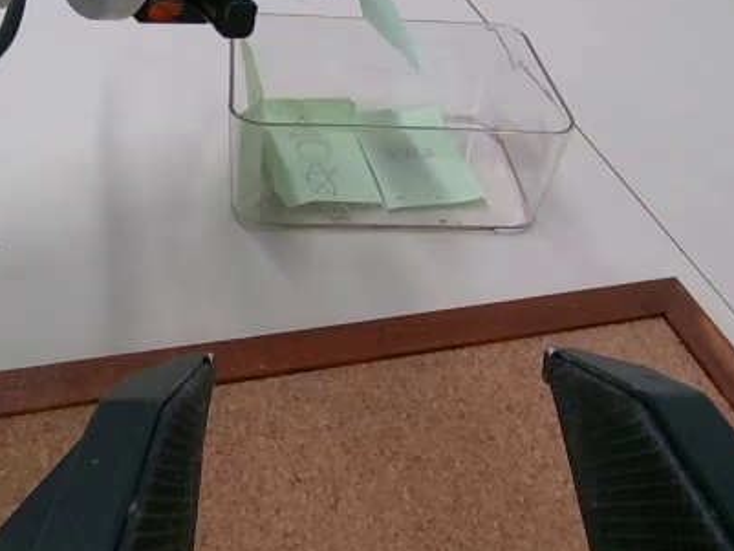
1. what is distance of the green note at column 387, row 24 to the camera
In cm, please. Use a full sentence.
In camera coordinates, the green note at column 387, row 24 has a depth of 33.1 cm.
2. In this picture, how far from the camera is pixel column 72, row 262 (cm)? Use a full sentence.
From the viewpoint of this photo, pixel column 72, row 262 is 30.1 cm away.
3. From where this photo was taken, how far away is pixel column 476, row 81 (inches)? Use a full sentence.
Pixel column 476, row 81 has a depth from the camera of 16.3 in.
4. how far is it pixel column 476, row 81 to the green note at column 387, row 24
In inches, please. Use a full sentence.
The vector from pixel column 476, row 81 to the green note at column 387, row 24 has a length of 3.9 in.
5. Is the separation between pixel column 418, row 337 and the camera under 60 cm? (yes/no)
yes
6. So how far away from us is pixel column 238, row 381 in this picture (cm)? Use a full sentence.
Pixel column 238, row 381 lies at roughly 25.3 cm from the camera.
